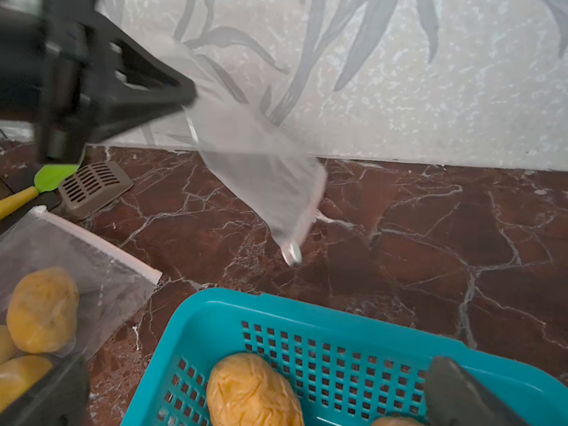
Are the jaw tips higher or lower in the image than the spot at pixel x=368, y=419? The jaw tips are higher in the image.
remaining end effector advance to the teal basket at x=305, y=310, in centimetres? Around 12.4 cm to go.
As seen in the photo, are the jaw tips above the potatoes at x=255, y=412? Yes.
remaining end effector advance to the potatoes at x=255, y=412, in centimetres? Around 8.7 cm to go.
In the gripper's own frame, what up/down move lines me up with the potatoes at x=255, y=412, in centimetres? It's 16.3 cm down in the gripper's frame.
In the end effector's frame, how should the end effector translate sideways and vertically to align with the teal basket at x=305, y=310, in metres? Go 0.037 m right and 0.109 m down.
